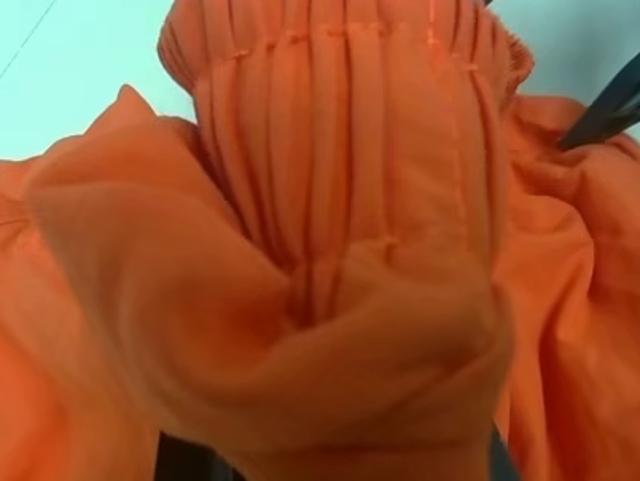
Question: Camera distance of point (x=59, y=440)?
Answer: roughly 17.6 cm

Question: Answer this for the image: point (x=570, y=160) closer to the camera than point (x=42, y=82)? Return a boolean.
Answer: true

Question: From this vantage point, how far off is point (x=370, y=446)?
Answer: roughly 6.2 cm

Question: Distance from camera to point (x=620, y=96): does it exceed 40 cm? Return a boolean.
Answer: false

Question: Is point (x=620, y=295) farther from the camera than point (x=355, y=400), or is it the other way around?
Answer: point (x=620, y=295)

